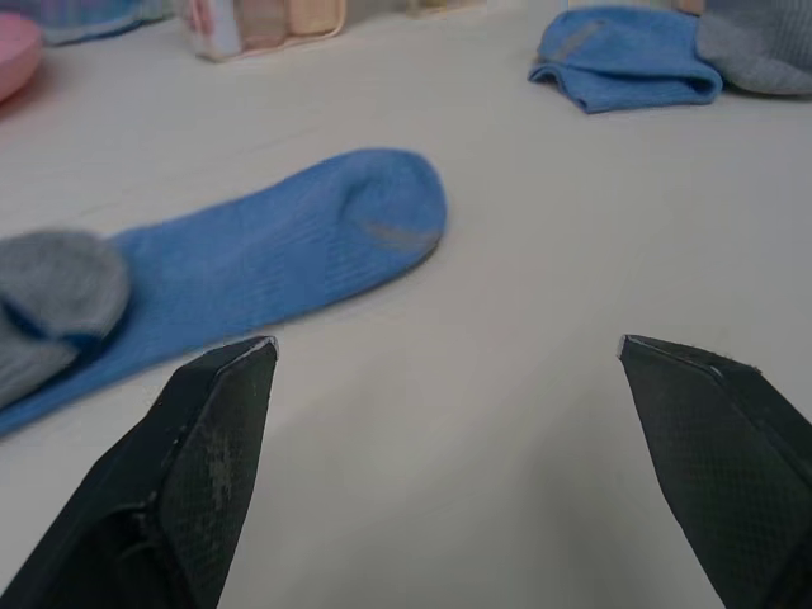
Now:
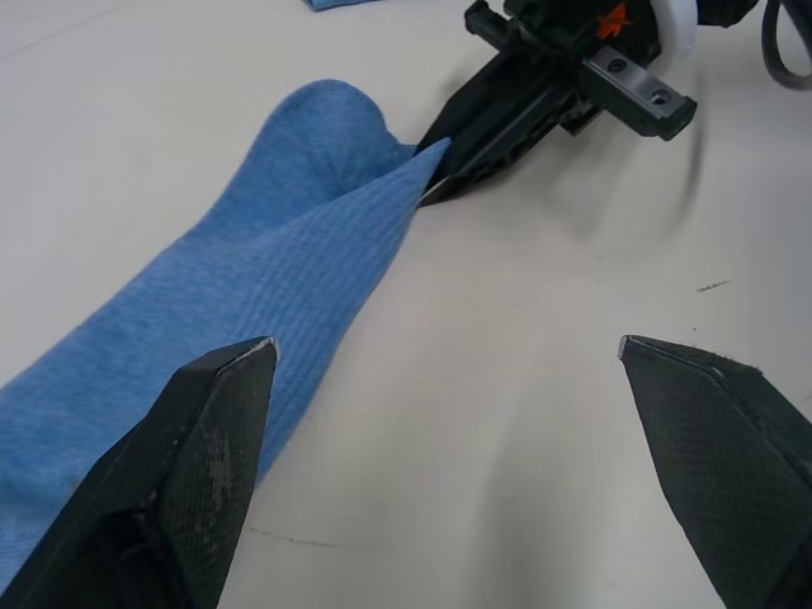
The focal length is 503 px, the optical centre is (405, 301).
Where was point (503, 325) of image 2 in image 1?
out of view
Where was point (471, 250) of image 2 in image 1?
out of view
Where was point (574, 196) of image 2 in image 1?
out of view
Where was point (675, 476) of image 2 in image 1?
on the gripper
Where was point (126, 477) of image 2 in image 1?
on the gripper
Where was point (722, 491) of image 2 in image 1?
on the gripper
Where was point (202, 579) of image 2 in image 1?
on the gripper
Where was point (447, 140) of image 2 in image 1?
moved
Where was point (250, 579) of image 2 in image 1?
out of view
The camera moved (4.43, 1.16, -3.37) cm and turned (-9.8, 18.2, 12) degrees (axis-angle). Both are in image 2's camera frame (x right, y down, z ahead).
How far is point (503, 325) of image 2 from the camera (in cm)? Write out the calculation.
In image 1: out of view, so can't triangulate
Depth by eye ≈ 17.6 cm
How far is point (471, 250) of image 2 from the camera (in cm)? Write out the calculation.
In image 1: out of view, so can't triangulate
Depth by eye ≈ 19.6 cm
